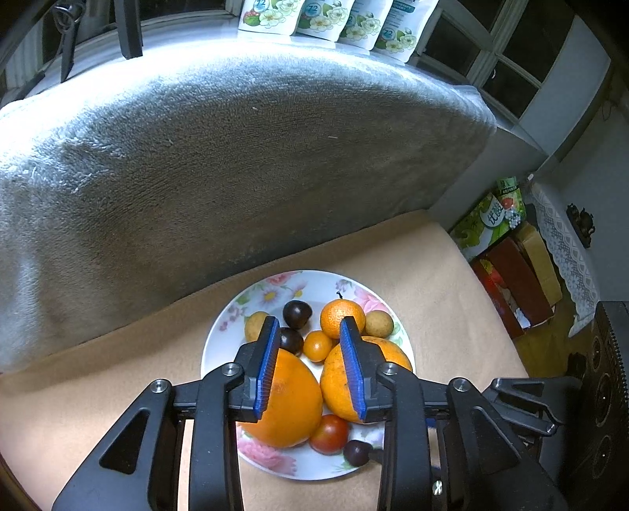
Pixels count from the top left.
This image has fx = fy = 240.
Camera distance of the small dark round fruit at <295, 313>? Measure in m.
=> 0.175 metres
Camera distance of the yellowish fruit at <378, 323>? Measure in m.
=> 0.171 metres
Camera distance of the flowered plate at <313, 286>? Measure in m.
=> 0.192 metres
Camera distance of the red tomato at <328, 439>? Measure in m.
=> 0.127 metres
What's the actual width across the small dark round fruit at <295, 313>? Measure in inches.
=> 0.8 inches
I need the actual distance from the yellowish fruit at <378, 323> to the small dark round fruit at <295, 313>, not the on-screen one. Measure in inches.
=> 2.5 inches
